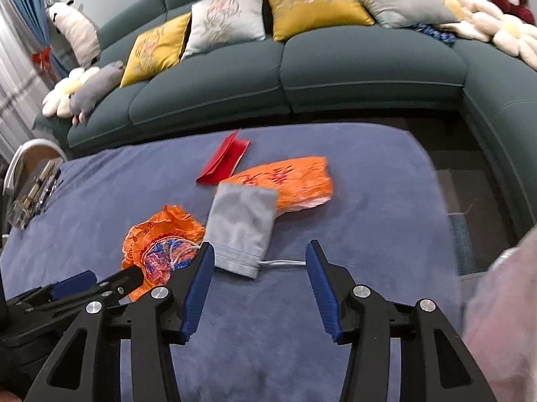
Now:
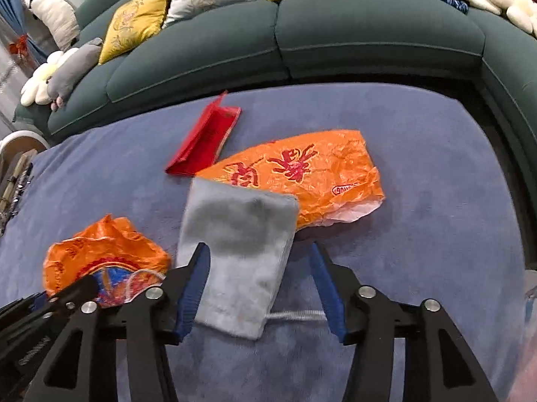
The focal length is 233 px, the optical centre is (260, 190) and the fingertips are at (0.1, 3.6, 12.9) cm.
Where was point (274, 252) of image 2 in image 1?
[264, 224]
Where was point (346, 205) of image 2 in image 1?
[308, 199]
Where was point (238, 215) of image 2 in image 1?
[245, 201]
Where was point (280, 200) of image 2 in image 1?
[269, 192]
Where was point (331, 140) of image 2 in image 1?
[303, 162]
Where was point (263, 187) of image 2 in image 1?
[260, 188]
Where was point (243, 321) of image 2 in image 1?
[245, 265]
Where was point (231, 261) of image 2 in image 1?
[239, 229]
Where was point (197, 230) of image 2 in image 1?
[221, 211]
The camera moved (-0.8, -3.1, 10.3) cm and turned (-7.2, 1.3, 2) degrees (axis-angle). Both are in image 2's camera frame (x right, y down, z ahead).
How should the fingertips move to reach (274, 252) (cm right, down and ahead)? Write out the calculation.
Same point in image 1: (264, 224)
Lens distortion: small
With the camera's turn undone = (264, 224) rotated by (7.2, -1.3, -2) degrees = (259, 194)
Disparity in y = 194 − 252 = -58 px
Pixels from centre = 194 − 190 = 4 px
Depth = (focal length × move down − pixels from centre × move ahead) ÷ disparity = (233 × (-3.1) − 4 × 10.3) ÷ (-58) = (-722.3 − 41.2) ÷ (-58) = -763.5 ÷ (-58) = 13.2 cm
Right of the camera = (x − centre x) × depth ÷ focal length = (274 − 260) × 13.2 ÷ 233 = 0.8 cm
Down from the camera = (y − centre y) × depth ÷ focal length = (252 − 190) × 13.2 ÷ 233 = 3.5 cm
Offset = (right, down, depth) − fingertips = (0.8, 3.5, 13.2) − (0.1, 3.6, 12.9) = (0.7, -0.1, 0.3) cm
Between the fingers? yes
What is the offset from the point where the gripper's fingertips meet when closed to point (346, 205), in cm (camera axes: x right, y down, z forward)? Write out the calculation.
Same point in image 1: (308, 199)
Lens distortion: small
With the camera's turn undone = (308, 199) rotated by (7.2, -1.3, -2) degrees = (302, 168)
Disparity in x = 302 − 346 = -44 px
Pixels from centre = 302 − 260 = 42 px
Depth = (focal length × move right − pixels from centre × move ahead) ÷ disparity = (233 × (-0.8) − 42 × 10.3) ÷ (-44) = (-186.4 − 432.6) ÷ (-44) = -619 ÷ (-44) = 14.1 cm
Right of the camera ≈ 5.5 cm
Down from the camera ≈ 1.0 cm
Offset = (right, down, depth) − fingertips = (5.5, 1.0, 14.1) − (0.1, 3.6, 12.9) = (5.4, -2.6, 1.2) cm
Between the fingers? no
